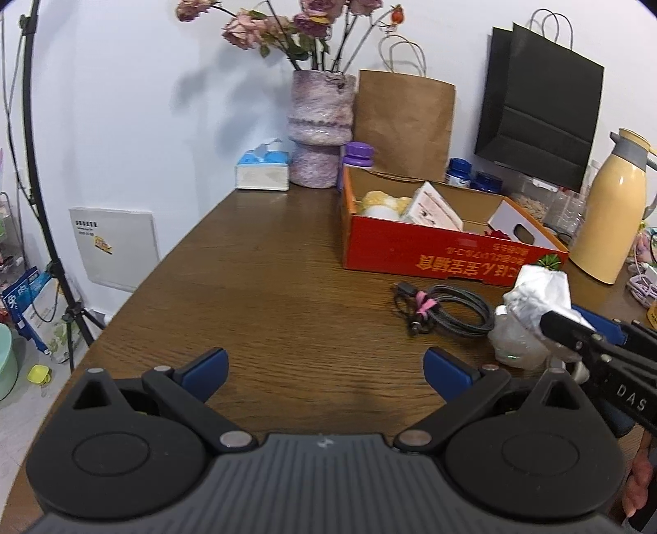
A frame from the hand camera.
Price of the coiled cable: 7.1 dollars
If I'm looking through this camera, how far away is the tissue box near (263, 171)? 55.9 centimetres
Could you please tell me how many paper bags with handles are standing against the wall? There are two paper bags with handles standing against the wall.
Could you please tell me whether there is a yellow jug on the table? Yes, there is a yellow jug with a grey top on the right side of the table.
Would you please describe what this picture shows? The picture shows a brown wooden table against a pale wall, holding a red cardboard box of items, a coiled cable, flowers in a vase, shopping bags and a yellow jug, with black gripper parts in the foreground.
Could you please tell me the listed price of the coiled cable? The listed price of the coiled cable is 7.1 dollars.
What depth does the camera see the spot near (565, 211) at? 65.3 centimetres
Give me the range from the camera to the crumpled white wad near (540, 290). 18.9 centimetres
